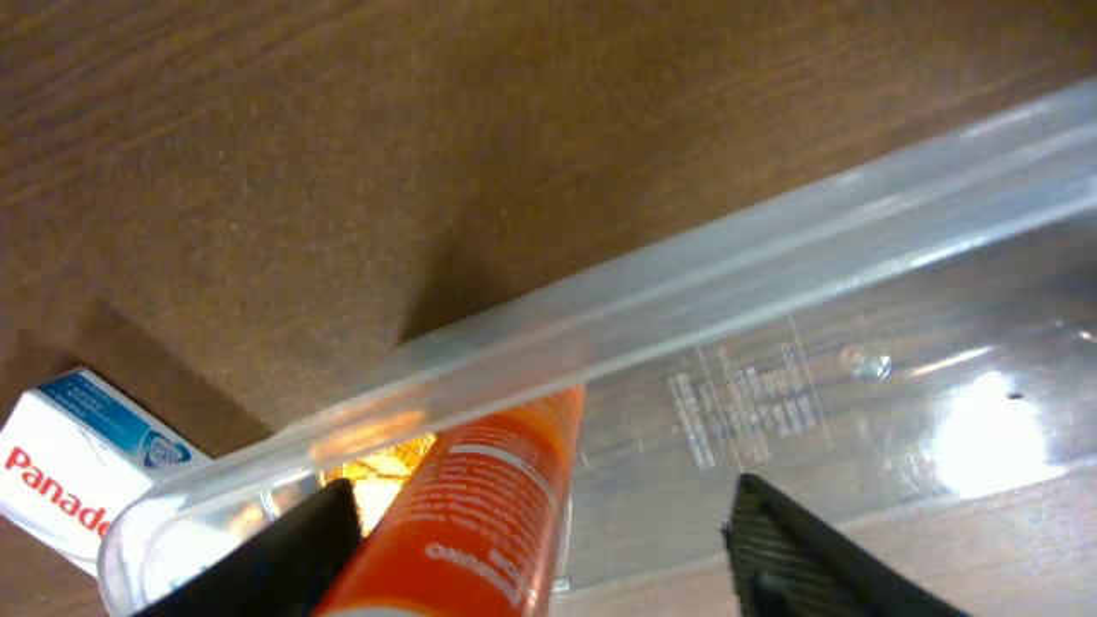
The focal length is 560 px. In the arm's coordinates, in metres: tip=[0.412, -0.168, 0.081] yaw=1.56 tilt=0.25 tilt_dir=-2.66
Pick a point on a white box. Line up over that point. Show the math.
White box: pixel (89, 451)
Spot straight below the gripper: (577, 360)
Error right in the image ≈ -0.158 m
Error up in the image ≈ -0.035 m
Image right, in the arm's axes = (cos(yaw), sin(yaw)) = (cos(1.56), sin(1.56)) = (0.011, 1.000)
Image up, in the arm's axes = (-sin(yaw), cos(yaw)) = (-1.000, 0.011)
Move = error right × image right + error up × image up = -0.158 × (0.011, 1.000) + (-0.035) × (-1.000, 0.011) = (0.033, -0.158) m
New position = tip + move = (0.412, -0.168) + (0.033, -0.158) = (0.445, -0.326) m
Distance to move = √(0.033² + (-0.158)²) = 0.161 m
Lined up already (within 0.02 m)? 0.161 ≥ 0.02, so no
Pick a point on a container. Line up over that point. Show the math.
Container: pixel (835, 345)
Spot straight below the gripper: (577, 360)
Error right in the image ≈ 0.079 m
Error up in the image ≈ 0.006 m
Image right, in the arm's axes = (cos(yaw), sin(yaw)) = (cos(1.56), sin(1.56)) = (0.011, 1.000)
Image up, in the arm's axes = (-sin(yaw), cos(yaw)) = (-1.000, 0.011)
Move = error right × image right + error up × image up = 0.079 × (0.011, 1.000) + 0.006 × (-1.000, 0.011) = (-0.005, 0.079) m
New position = tip + move = (0.412, -0.168) + (-0.005, 0.079) = (0.407, -0.089) m
Distance to move = √((-0.005)² + 0.079²) = 0.079 m
Lined up already (within 0.02 m)? 0.079 ≥ 0.02, so no
